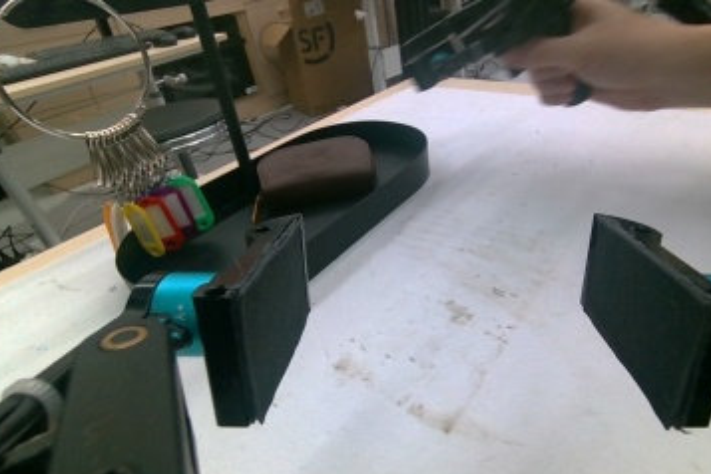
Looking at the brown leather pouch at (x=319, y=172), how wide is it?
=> 10.1 centimetres
